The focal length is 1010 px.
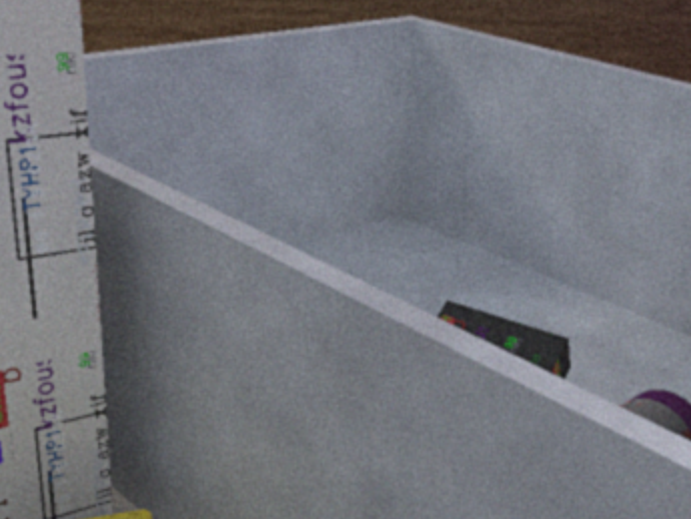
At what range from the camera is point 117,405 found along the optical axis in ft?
1.597

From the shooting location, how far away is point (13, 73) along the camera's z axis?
14.75 inches

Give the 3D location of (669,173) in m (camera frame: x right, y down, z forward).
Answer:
(0.219, -0.058, 0.671)

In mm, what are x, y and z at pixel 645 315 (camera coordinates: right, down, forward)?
(216, 40, 712)

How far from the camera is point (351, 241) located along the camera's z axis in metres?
0.816

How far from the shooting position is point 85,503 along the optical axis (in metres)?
0.460

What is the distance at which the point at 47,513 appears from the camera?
1.483ft

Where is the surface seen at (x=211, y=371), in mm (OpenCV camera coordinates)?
(-55, 46, 415)

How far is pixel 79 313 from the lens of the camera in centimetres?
42.3

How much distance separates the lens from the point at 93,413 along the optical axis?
445 mm

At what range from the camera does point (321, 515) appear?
382mm

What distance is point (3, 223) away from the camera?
15.49 inches
